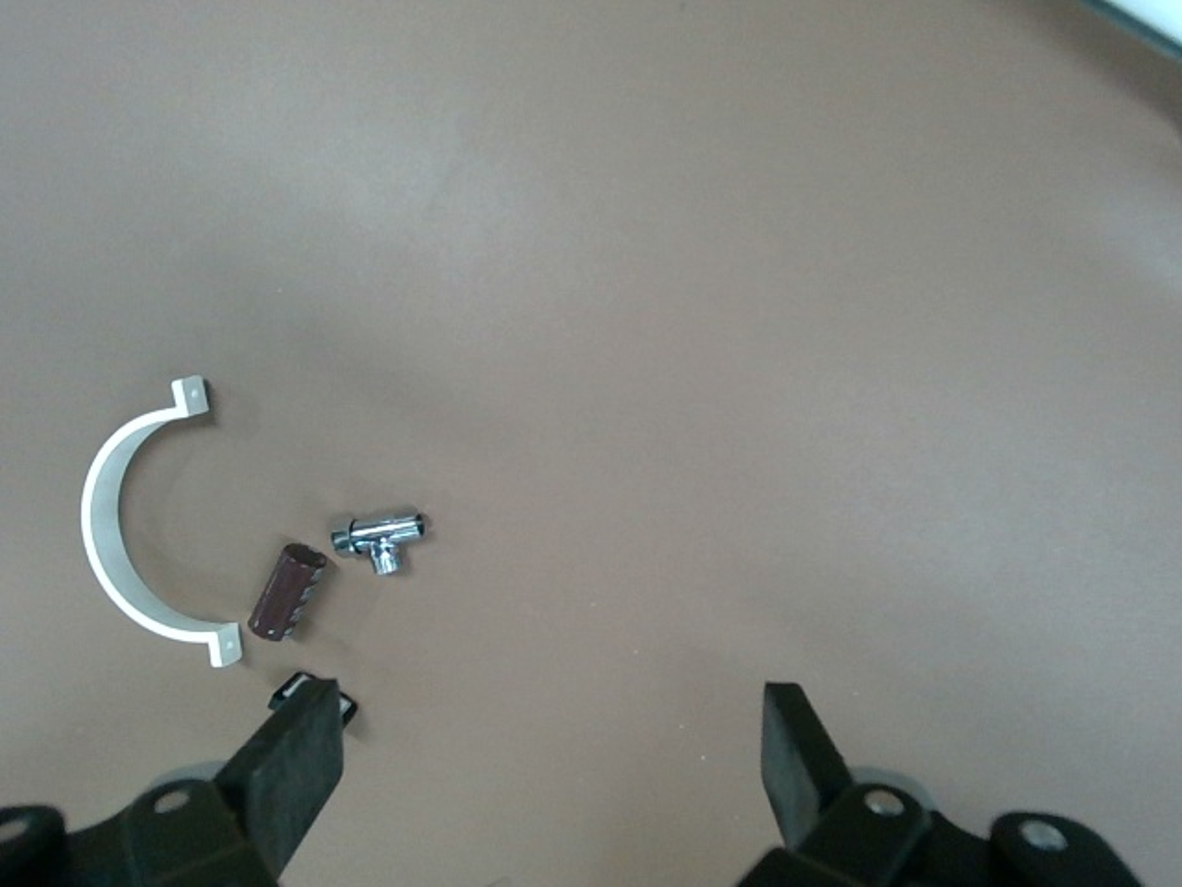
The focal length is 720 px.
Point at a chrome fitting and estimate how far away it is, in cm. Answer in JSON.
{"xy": [379, 540], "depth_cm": 47.0}
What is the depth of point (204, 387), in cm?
49.3
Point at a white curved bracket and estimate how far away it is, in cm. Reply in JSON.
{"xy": [117, 536], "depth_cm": 50.6}
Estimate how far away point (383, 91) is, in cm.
46.5
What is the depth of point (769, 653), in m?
0.469
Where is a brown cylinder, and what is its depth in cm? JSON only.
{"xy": [287, 590], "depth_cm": 47.3}
